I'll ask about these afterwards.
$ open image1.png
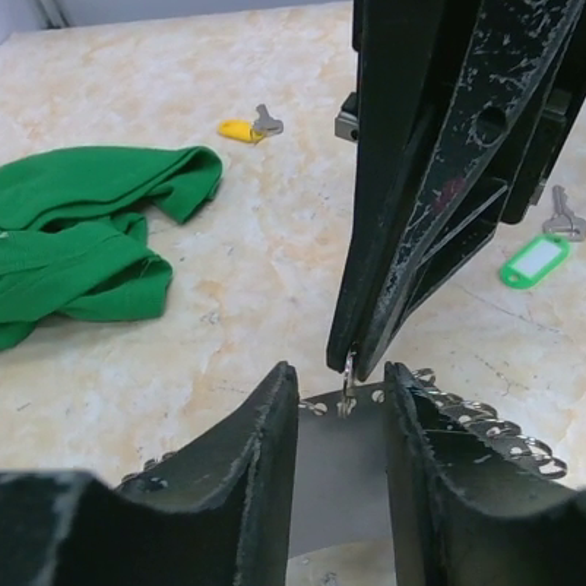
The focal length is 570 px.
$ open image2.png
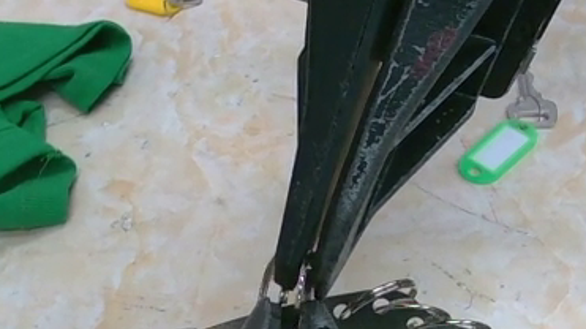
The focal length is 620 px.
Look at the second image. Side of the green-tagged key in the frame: right.
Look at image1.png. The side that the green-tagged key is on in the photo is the right.
